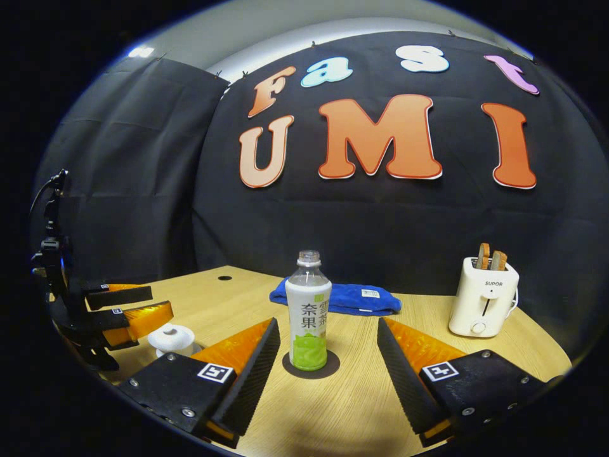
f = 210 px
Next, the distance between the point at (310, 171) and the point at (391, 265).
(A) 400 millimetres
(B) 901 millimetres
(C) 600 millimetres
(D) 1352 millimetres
A
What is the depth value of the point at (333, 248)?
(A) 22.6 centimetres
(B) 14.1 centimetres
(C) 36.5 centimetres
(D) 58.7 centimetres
D
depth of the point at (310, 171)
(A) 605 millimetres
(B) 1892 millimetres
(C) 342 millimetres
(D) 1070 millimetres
A
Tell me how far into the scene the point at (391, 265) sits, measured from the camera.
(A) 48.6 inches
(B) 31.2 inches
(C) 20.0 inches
C
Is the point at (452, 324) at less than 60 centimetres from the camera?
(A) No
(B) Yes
B
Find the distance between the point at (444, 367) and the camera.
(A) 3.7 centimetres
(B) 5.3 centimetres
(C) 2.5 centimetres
B
